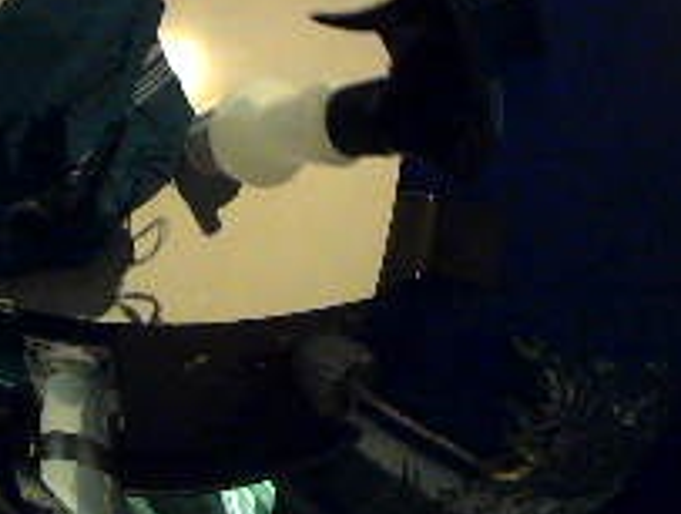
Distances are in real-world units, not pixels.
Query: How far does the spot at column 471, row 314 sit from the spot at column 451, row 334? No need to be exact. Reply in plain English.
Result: The direct distance between the spot at column 451, row 334 and the spot at column 471, row 314 works out to 0.2 m.
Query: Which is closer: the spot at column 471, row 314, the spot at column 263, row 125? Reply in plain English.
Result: Of the two, the spot at column 471, row 314 and the spot at column 263, row 125, the one nearest the camera is the spot at column 263, row 125.
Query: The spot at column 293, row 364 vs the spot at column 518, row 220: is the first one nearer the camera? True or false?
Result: false
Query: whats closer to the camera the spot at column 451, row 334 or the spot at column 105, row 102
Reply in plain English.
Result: Between the spot at column 451, row 334 and the spot at column 105, row 102, the one closer to the camera is the spot at column 105, row 102.
